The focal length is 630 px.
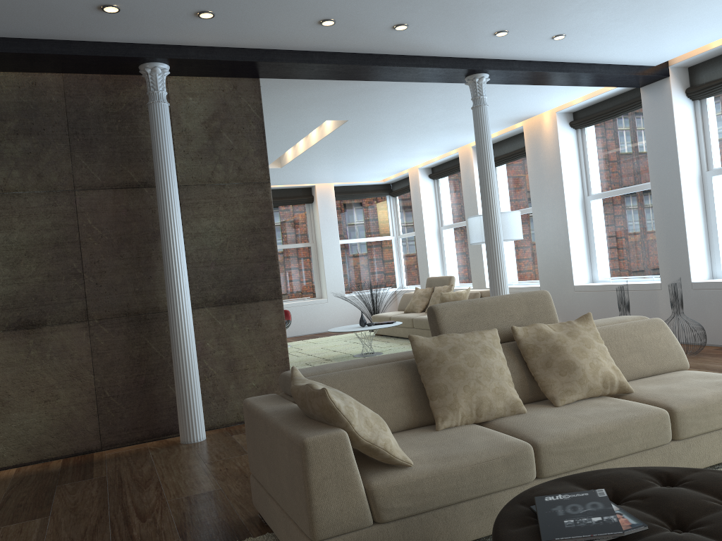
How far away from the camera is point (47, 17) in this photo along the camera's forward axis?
13.2 feet

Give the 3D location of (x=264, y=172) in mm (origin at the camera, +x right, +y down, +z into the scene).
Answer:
(-825, -837, 5357)

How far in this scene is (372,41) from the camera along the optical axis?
5.05 m

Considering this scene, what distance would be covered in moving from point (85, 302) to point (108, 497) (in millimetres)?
1682

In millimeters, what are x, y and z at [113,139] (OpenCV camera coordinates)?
(-1940, -1024, 4894)

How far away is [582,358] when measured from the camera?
127 inches

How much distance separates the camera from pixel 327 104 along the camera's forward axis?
6.77m

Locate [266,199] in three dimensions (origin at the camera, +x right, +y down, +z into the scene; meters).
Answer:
(-0.81, -0.61, 5.36)

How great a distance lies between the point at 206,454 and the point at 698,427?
10.1 feet

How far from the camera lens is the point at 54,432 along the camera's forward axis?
4.65 metres

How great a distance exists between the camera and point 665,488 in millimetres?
2024

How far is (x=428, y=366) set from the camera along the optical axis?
9.93ft

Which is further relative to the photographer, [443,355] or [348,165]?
[348,165]

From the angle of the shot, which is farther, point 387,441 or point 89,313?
point 89,313

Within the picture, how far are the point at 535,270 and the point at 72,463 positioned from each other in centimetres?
707

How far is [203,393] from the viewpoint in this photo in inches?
200

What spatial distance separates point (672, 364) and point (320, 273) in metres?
9.71

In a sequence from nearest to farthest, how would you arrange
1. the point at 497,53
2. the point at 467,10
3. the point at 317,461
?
the point at 317,461 < the point at 467,10 < the point at 497,53

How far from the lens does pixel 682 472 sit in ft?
7.09

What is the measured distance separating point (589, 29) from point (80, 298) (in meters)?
4.69

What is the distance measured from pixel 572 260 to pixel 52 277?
6.31 meters

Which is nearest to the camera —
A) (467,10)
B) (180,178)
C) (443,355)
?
(443,355)
